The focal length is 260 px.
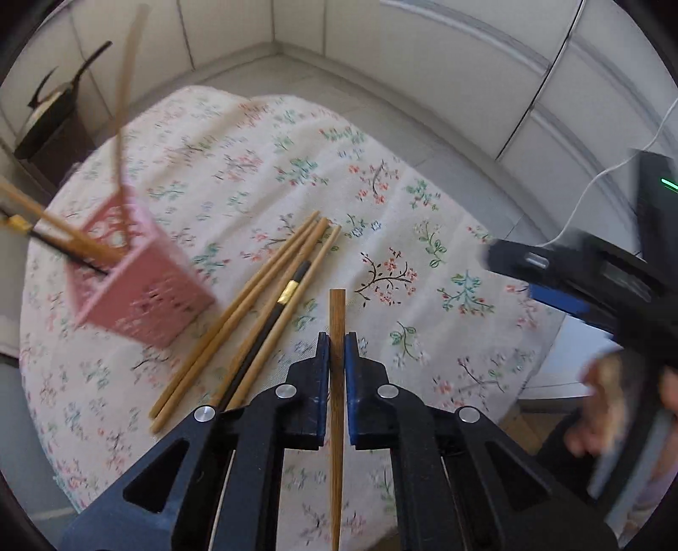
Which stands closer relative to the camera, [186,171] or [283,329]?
[283,329]

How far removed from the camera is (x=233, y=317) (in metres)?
0.190

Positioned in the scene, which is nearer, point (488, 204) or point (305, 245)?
point (305, 245)

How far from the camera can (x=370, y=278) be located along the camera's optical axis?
0.214 meters

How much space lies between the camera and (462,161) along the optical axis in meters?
0.656

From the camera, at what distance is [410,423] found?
60mm

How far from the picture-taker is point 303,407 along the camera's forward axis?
7.2 cm

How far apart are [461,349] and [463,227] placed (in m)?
0.121

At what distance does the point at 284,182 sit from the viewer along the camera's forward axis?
0.245 m

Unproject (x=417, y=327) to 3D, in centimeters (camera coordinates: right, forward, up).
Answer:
(6.3, 20.1, -4.1)

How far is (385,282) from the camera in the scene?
215mm

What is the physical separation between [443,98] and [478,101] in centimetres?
10.7

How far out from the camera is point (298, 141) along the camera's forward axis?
267 millimetres

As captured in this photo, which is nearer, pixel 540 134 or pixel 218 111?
pixel 218 111

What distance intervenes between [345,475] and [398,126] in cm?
83.5

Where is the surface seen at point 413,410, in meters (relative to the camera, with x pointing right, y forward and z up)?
(0.021, 0.065, -0.038)

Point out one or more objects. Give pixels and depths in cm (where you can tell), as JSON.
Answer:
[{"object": "floral tablecloth", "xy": [424, 204], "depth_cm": 24.5}, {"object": "pink perforated basket", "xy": [140, 276], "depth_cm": 11.4}, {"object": "gold band", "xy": [289, 291]}]

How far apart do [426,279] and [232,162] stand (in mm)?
239
